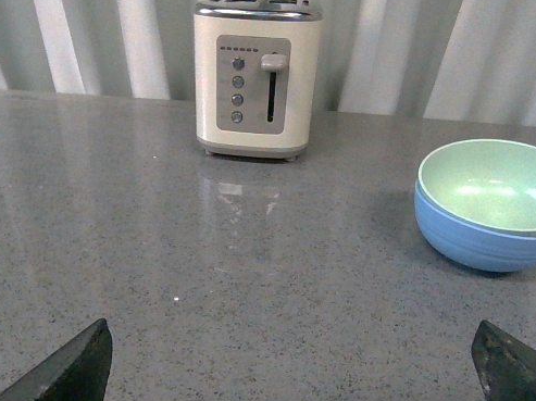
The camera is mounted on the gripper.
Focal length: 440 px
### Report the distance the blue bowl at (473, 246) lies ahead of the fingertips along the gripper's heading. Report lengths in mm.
230 mm

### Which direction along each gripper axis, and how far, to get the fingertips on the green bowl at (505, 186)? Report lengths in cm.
24.8 cm right, 9.5 cm down, 32.2 cm forward

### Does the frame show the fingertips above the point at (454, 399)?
yes

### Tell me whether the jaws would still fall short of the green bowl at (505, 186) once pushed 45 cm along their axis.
no

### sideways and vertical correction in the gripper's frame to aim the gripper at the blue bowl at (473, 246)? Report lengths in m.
0.178 m right, 0.110 m down

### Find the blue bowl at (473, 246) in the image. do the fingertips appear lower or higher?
lower

